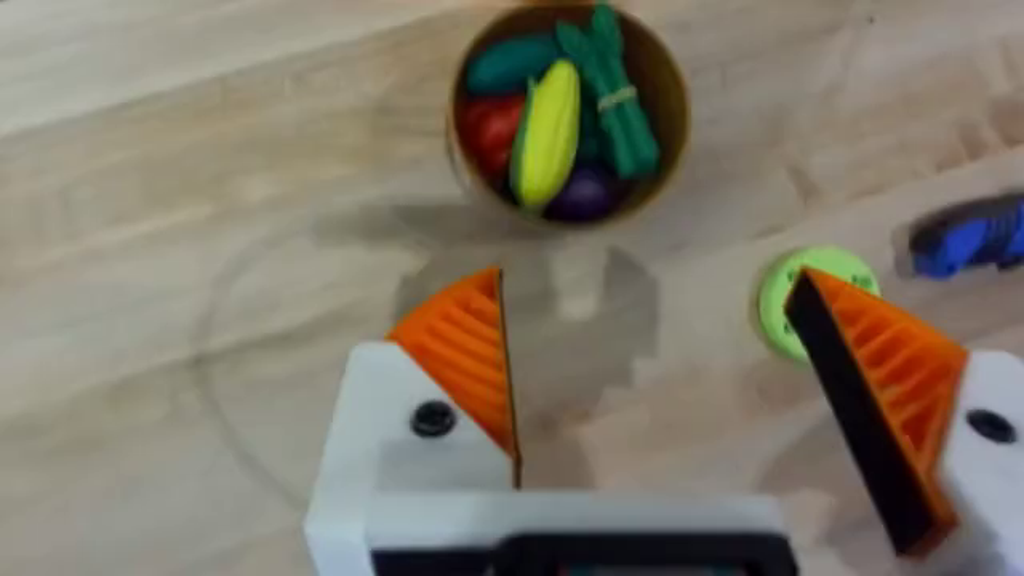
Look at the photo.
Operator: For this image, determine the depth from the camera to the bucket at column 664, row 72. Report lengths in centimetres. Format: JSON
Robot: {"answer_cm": 37.9}
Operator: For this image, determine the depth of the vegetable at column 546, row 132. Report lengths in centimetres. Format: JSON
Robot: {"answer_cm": 35.5}
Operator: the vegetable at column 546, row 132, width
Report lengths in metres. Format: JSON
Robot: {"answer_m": 0.038}
